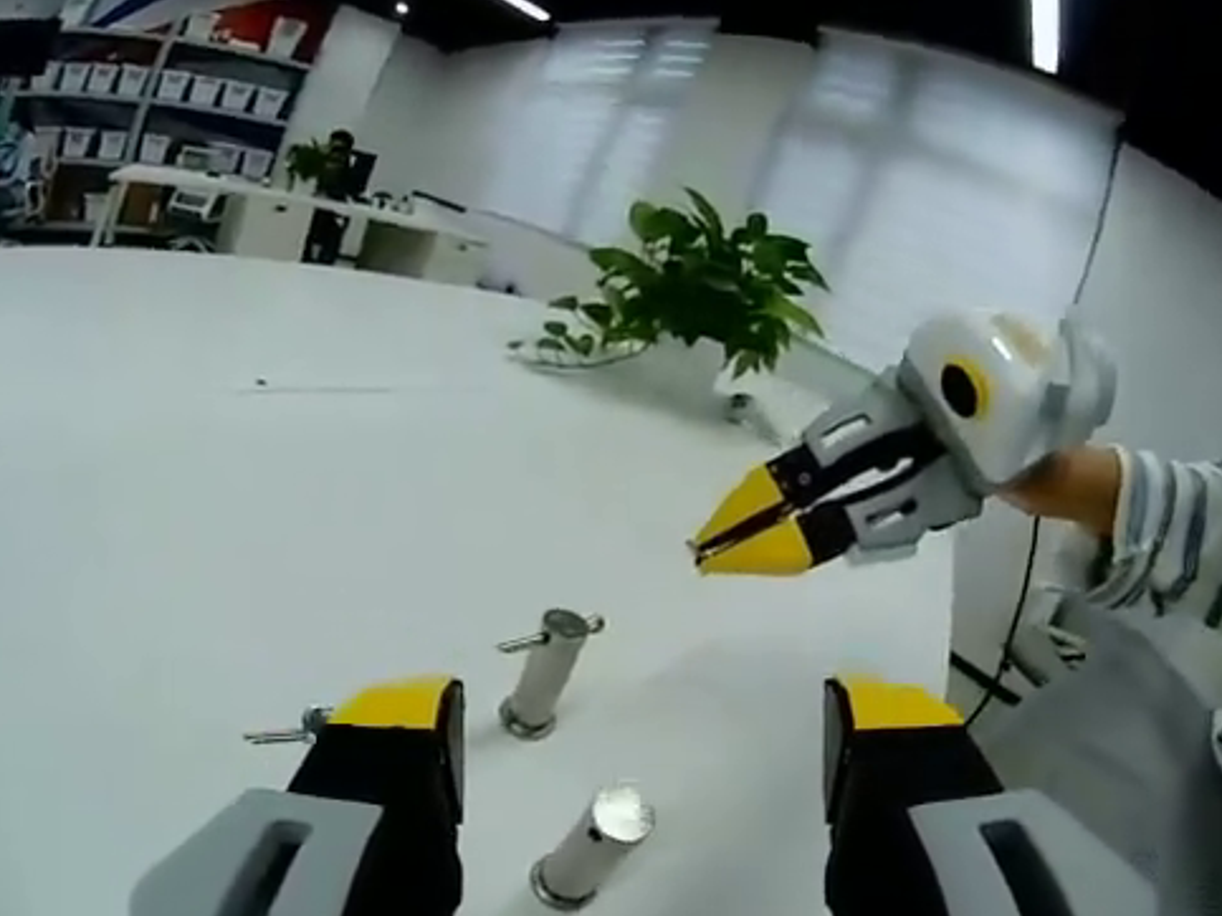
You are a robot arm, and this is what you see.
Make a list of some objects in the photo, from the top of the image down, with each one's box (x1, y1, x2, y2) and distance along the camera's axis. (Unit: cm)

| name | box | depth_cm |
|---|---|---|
| white window blind | [483, 25, 711, 245] | 318.8 |
| white window blind | [756, 33, 1113, 367] | 208.1 |
| green potted plant | [283, 134, 347, 195] | 237.5 |
| black monitor | [344, 149, 377, 200] | 282.2 |
| white desk | [91, 164, 488, 283] | 198.5 |
| green potted plant | [511, 190, 827, 382] | 81.3 |
| silver metal cylinder | [498, 610, 605, 739] | 19.9 |
| silver metal cylinder | [529, 784, 655, 911] | 12.9 |

